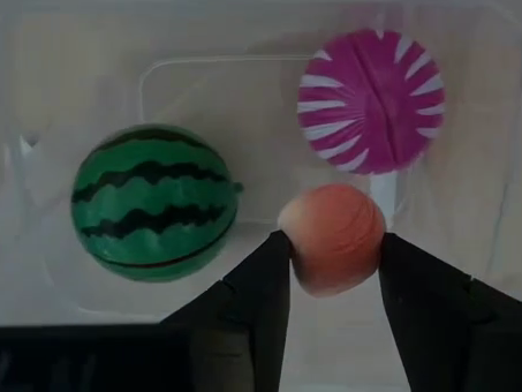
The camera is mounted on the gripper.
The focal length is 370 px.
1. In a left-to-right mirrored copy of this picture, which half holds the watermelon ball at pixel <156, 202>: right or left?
right
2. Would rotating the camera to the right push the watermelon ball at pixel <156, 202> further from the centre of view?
yes
